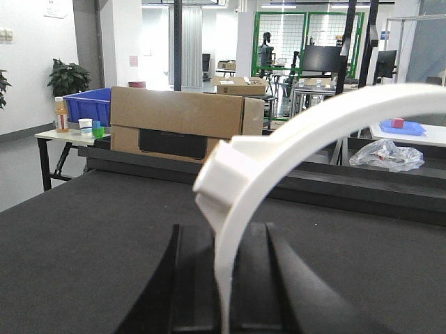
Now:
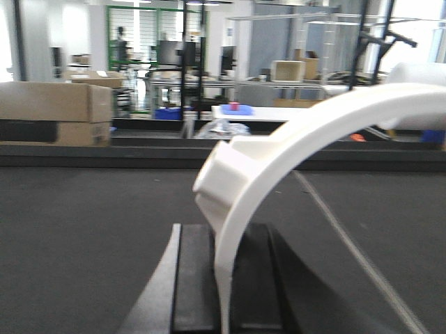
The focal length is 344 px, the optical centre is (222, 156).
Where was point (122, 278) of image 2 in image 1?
[115, 309]
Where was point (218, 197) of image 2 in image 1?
moved
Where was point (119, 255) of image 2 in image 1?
[115, 280]
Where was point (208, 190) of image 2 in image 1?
moved
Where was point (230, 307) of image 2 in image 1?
on the gripper
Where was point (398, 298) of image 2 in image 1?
out of view
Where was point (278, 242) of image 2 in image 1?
on the gripper
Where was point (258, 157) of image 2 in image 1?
moved
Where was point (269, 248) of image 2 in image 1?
on the gripper
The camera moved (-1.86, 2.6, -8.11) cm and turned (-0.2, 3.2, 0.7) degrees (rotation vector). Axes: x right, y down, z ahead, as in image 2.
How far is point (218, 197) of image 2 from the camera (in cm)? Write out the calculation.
Same point in image 1: it moved, so can't triangulate
Depth ≈ 8.9 cm
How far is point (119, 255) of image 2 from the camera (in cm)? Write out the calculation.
Same point in image 1: (115, 280)
Lens distortion: small
With the camera's turn undone = (115, 280) rotated by (0.2, -3.2, -0.7) degrees = (95, 282)
Parallax in y = 282 − 255 = 27 px
Pixels from centre = 282 − 156 = 126 px
Depth = (focal length × move down − pixels from centre × move ahead) ÷ parallax = (344 × 2.6 − 126 × (-8.11)) ÷ 27 = (894.4 − (-1021.86)) ÷ 27 = 1916.26 ÷ 27 = 71.0 cm
